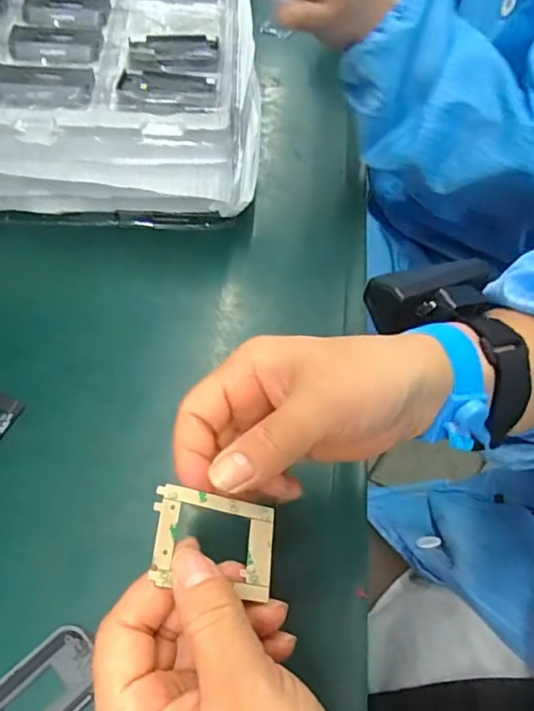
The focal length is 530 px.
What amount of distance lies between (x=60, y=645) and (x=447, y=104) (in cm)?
46.2

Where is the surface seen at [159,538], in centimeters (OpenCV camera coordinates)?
(-4.3, 7.3, 20.4)

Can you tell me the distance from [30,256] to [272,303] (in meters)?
0.204

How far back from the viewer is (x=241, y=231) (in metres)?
0.469

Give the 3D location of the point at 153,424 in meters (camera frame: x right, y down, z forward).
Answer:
(-0.079, 0.048, 0.360)

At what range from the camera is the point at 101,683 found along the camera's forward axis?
0.170 meters

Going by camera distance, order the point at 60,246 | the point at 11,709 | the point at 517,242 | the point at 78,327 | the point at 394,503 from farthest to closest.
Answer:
the point at 517,242 → the point at 394,503 → the point at 60,246 → the point at 78,327 → the point at 11,709

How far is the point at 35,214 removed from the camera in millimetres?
450

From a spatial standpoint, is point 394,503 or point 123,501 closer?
point 123,501

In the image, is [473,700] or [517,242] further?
[517,242]

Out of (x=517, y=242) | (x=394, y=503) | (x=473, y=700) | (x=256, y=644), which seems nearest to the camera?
(x=256, y=644)

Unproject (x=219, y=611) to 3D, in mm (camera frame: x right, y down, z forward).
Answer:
(-17, 91, 183)

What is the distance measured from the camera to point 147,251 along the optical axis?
1.493ft

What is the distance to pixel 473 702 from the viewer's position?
0.311 m

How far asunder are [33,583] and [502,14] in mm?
670

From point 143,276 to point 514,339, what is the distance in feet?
0.921

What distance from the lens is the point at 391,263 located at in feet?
2.313

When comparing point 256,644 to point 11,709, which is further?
point 11,709

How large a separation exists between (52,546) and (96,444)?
0.230ft

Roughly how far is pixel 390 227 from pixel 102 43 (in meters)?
0.397

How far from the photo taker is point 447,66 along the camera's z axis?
446 mm

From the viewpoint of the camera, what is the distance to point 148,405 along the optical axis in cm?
36.9

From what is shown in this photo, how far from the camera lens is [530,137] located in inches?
16.33
